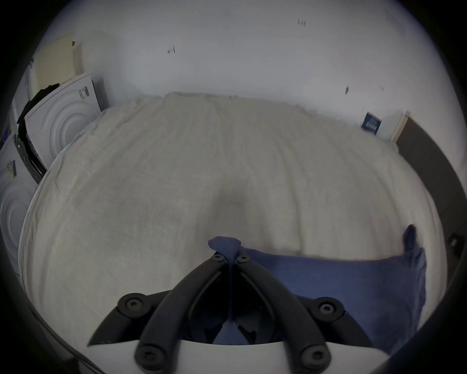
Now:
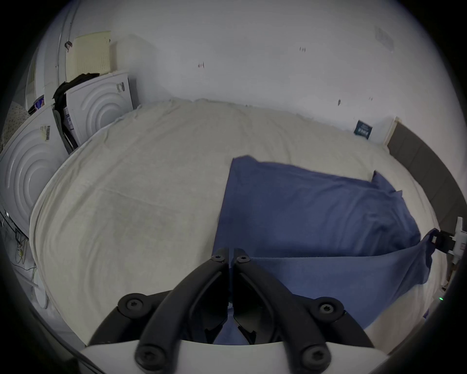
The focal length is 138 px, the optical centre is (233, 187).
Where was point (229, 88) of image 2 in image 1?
[207, 75]
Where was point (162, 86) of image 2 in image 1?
[130, 82]
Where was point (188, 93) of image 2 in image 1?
[159, 86]
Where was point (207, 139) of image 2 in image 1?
[152, 177]
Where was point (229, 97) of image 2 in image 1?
[209, 86]
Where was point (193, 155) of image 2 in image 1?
[125, 222]
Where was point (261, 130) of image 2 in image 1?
[245, 143]
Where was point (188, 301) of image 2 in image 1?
on the gripper
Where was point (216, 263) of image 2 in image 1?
on the gripper
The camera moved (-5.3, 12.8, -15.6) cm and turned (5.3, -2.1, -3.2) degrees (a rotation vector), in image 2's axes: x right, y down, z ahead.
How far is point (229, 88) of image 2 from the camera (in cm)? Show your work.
Match in image 1: (207, 75)
Lens distortion: too large to triangulate
Depth by eye ≈ 77.5 cm
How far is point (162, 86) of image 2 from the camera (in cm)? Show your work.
Match in image 1: (130, 82)
Lens distortion: too large to triangulate
Depth by eye ≈ 79.6 cm
